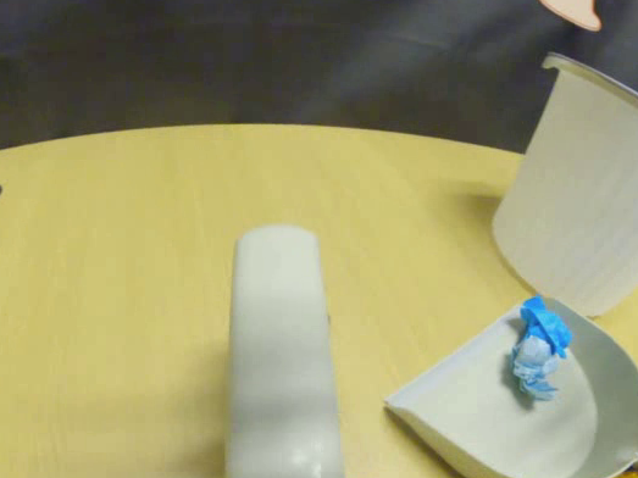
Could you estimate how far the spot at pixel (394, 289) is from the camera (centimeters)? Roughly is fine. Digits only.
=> 35
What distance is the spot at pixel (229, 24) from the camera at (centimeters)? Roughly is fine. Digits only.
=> 39
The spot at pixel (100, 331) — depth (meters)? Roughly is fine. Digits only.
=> 0.26
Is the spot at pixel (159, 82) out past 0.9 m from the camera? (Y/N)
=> N
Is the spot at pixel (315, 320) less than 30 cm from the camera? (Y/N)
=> Y
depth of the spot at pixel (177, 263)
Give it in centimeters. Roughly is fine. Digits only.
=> 33
